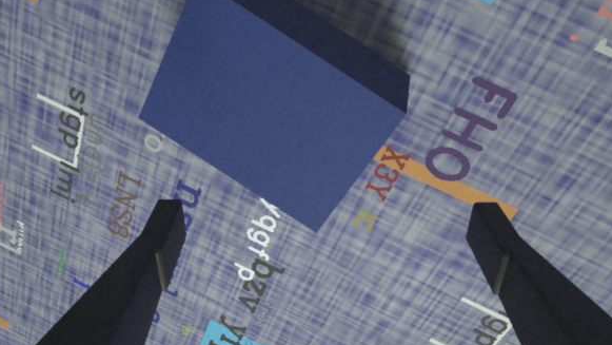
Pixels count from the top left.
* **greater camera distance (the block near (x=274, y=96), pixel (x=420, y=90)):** pixel (x=420, y=90)
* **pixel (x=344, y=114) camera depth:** 139 mm
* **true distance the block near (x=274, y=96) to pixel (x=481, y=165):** 95 mm
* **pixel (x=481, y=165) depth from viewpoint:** 186 mm
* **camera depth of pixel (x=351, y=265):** 221 mm
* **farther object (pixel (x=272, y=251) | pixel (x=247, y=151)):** pixel (x=272, y=251)
